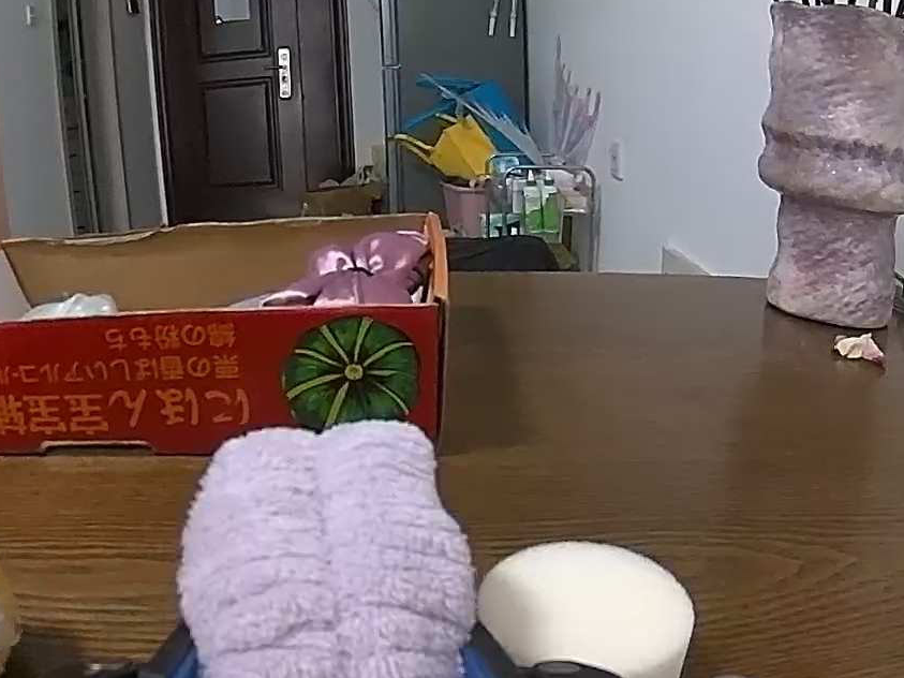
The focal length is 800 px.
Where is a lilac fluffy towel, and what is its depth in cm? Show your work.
Location: (327, 570)
Opposite edges: (195, 642), (470, 629)
Size in the image = sqrt((470 - 195)^2 + (642 - 629)^2) = 275 px
Physical size: about 4.4 cm
Distance = focal length * physical size / size in the image = 800 * 4.4 / 275 = 12.8 cm
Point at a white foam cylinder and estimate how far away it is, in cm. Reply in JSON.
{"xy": [589, 604], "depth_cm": 20.4}
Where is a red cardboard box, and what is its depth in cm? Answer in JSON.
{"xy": [183, 371], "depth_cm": 34.8}
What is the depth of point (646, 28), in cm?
144.3
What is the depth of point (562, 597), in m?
0.208
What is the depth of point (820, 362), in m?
0.447
